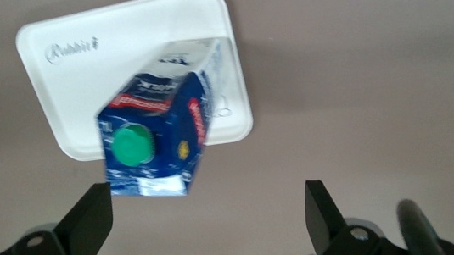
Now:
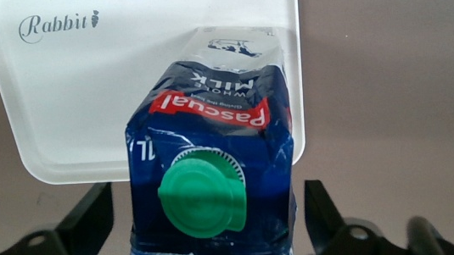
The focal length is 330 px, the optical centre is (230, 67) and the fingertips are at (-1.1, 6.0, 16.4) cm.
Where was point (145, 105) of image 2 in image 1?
[108, 103]
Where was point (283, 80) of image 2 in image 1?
[198, 80]
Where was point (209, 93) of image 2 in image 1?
[146, 93]
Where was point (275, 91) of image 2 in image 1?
[182, 89]
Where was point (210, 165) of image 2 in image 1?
[131, 131]
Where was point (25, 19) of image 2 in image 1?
[48, 47]
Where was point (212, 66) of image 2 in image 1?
[157, 75]
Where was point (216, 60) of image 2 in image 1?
[161, 70]
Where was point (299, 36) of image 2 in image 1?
[235, 43]
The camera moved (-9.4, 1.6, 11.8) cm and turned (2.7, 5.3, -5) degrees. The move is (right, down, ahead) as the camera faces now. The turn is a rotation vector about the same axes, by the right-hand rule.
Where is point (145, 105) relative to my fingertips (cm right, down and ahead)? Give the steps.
Same point in image 1: (108, 103)
Lens distortion: small
Corrected for the turn = (108, 103) rotated by (-2.7, -5.3, 5) degrees = (68, 108)
Parallax in x = 68 - 145 = -77 px
Pixels from centre = 68 - 230 = -162 px
Depth = (focal length × move right - pixels from centre × move ahead) / parallax = (330 × (-9.4) - (-162) × 11.8) / (-77) = (-3102 - (-1911.6)) / (-77) = -1190.4 / (-77) = 15.5 cm
Right of the camera = (x - centre x) × depth / focal length = (145 - 230) × 15.5 / 330 = -4.0 cm
Down from the camera = (y - centre y) × depth / focal length = (105 - 67) × 15.5 / 330 = 1.8 cm
From the fingertips = (right, down, depth) - fingertips = (-4.0, 1.8, 15.5) - (-1.1, 6.0, 16.4) = (-2.9, -4.2, -0.9) cm
Would the fingertips close on that exact spot? no
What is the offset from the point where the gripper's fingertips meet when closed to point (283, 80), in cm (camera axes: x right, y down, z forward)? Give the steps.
Same point in image 1: (198, 80)
Lens distortion: small
Corrected for the turn = (198, 80) rotated by (-2.7, -5.3, 5) degrees = (165, 92)
Parallax in x = 165 - 283 = -118 px
Pixels from centre = 165 - 230 = -65 px
Depth = (focal length × move right - pixels from centre × move ahead) / parallax = (330 × (-9.4) - (-65) × 11.8) / (-118) = (-3102 - (-767)) / (-118) = -2335 / (-118) = 19.8 cm
Right of the camera = (x - centre x) × depth / focal length = (283 - 230) × 19.8 / 330 = 3.2 cm
Down from the camera = (y - centre y) × depth / focal length = (80 - 67) × 19.8 / 330 = 0.8 cm
From the fingertips = (right, down, depth) - fingertips = (3.2, 0.8, 19.8) - (-1.1, 6.0, 16.4) = (4.3, -5.2, 3.4) cm
Would the fingertips close on that exact spot? no
